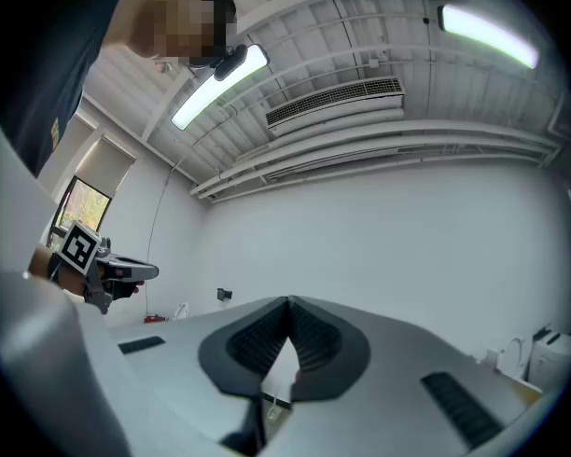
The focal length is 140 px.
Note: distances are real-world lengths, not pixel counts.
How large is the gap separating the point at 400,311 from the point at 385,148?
1.465m

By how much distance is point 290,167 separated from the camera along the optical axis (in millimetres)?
1590

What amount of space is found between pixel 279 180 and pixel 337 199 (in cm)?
79.1

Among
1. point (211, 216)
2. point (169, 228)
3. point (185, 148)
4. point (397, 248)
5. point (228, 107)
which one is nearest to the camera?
point (397, 248)

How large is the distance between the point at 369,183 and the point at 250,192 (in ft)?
5.304

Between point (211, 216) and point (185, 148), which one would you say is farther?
point (211, 216)

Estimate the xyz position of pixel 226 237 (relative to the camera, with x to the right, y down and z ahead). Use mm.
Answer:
(-862, 131, 1951)

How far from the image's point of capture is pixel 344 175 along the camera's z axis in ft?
4.678

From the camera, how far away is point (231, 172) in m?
1.618

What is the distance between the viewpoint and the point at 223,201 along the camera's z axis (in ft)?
7.702

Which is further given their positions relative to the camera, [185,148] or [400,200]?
[185,148]

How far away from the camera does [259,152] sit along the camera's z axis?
5.028 ft

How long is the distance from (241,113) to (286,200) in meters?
1.142

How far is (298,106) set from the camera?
97.2 centimetres

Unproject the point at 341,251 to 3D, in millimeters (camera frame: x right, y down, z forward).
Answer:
(488, 203, 1175)

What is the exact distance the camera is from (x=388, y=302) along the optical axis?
0.851m

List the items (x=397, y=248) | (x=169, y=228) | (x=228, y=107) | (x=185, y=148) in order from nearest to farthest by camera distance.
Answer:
(x=397, y=248) → (x=228, y=107) → (x=185, y=148) → (x=169, y=228)

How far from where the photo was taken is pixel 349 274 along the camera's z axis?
1072mm

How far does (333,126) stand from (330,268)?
1253mm

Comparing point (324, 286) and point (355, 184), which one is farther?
point (355, 184)

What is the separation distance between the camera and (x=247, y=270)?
1.565 m

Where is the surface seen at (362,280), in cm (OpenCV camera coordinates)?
(61.7, 42.0, 100.7)

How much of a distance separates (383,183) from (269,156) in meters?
1.201
